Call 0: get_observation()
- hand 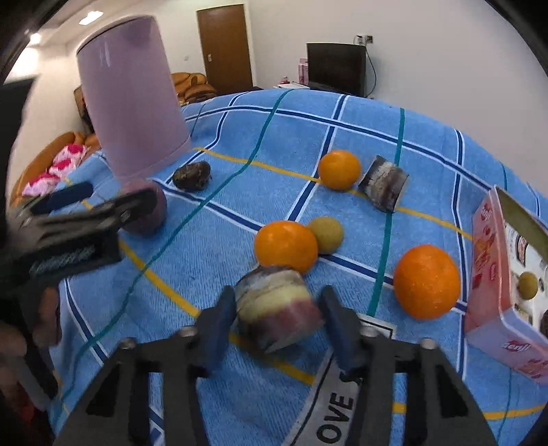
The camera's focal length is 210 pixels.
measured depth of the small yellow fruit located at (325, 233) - 13.3 centimetres
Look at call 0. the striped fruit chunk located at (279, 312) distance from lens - 8.7 centimetres
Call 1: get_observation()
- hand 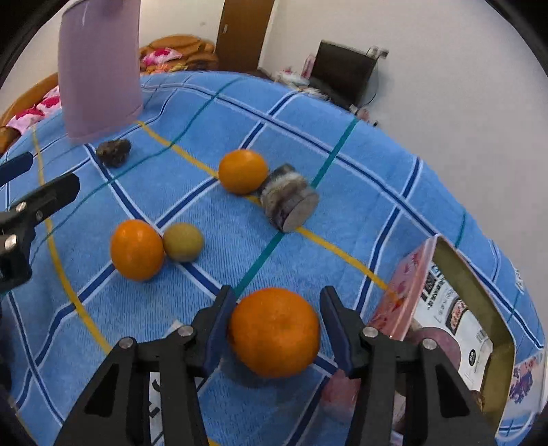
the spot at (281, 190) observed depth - 13.9 centimetres
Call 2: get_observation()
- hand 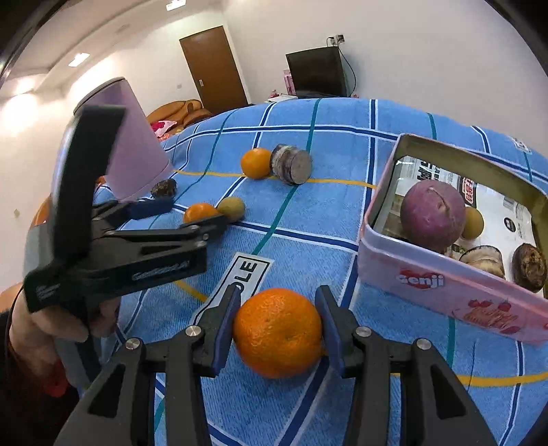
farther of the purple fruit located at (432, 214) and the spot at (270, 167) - The spot at (270, 167)
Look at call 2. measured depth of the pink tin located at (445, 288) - 8.5 centimetres
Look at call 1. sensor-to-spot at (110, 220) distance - 12.6 centimetres
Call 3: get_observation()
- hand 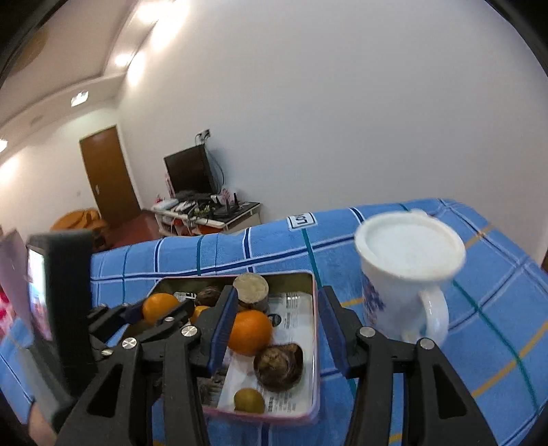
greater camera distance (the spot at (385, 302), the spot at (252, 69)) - The spot at (252, 69)
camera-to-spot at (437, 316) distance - 10.4 centimetres
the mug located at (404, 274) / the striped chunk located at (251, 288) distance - 14.5 centimetres
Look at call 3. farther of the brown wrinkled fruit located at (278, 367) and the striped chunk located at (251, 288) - The striped chunk
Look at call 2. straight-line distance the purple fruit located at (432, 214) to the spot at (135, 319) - 24.0 centimetres
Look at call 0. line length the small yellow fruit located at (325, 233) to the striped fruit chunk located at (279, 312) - 6.5 centimetres
